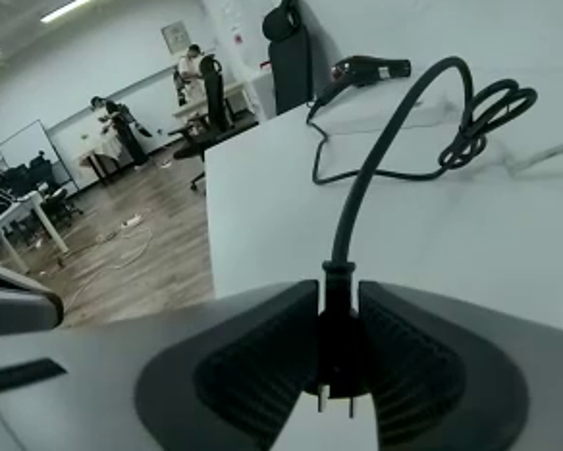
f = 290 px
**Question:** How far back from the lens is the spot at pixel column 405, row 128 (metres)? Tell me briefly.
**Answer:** Maybe 0.39 m.

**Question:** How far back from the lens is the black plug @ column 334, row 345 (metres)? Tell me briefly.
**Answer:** Maybe 0.12 m.

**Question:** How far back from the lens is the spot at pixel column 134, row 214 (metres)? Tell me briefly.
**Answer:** Maybe 3.24 m.

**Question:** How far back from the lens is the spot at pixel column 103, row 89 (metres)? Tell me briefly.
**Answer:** Maybe 4.42 m.

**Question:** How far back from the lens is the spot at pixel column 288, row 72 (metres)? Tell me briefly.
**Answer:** Maybe 1.26 m.

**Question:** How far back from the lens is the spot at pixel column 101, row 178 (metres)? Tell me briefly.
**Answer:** Maybe 5.09 m.

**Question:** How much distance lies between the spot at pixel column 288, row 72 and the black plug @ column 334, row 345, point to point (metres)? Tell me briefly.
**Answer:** Around 1.38 m.

